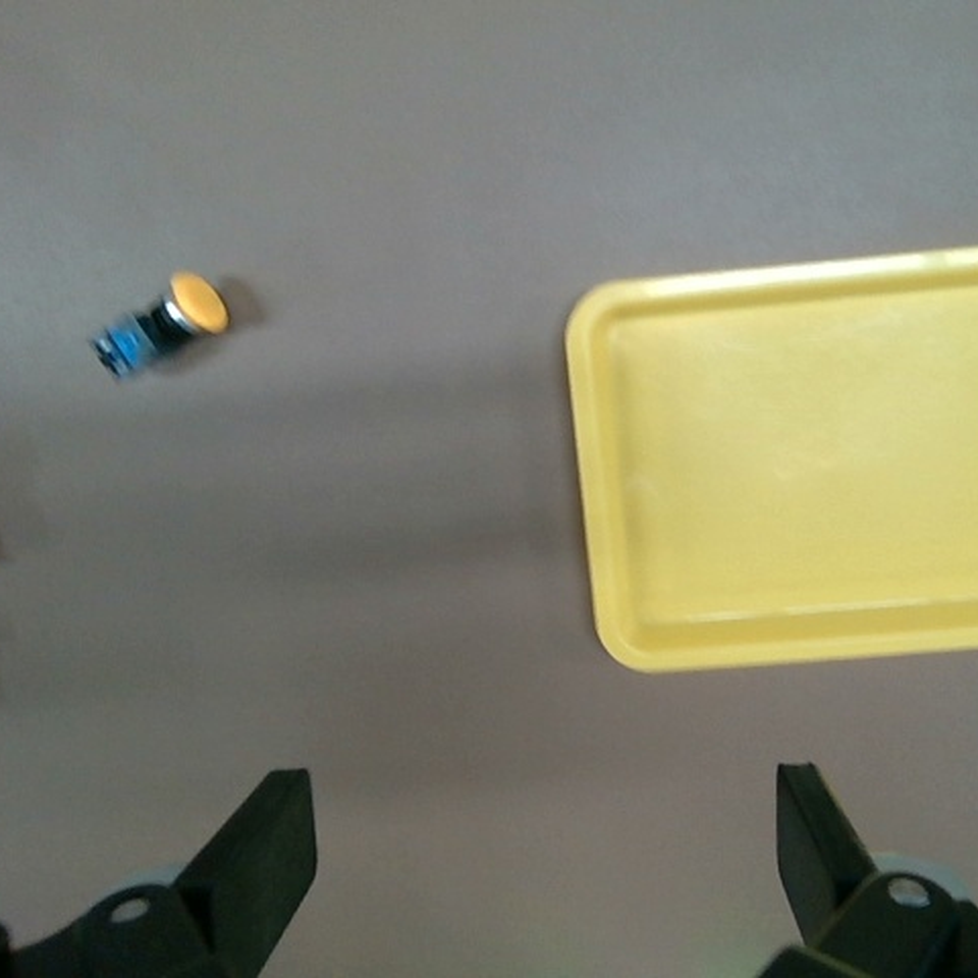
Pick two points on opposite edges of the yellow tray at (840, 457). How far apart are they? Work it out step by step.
Actual size ≈ 26.5 cm
Opposite edges: (833, 262), (869, 655)
Apparent size = sqrt((869 - 833)^2 + (655 - 262)^2) = 395 px
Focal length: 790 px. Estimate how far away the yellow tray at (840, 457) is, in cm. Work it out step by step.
Depth = focal length * actual size / apparent size = 790 * 26.5 / 395 = 53.0 cm
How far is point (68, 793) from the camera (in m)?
0.63
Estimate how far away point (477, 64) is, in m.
0.48
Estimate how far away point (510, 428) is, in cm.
53.8
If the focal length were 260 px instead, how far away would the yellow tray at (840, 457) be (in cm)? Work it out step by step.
Depth = focal length * actual size / apparent size = 260 * 26.5 / 395 = 17.4 cm
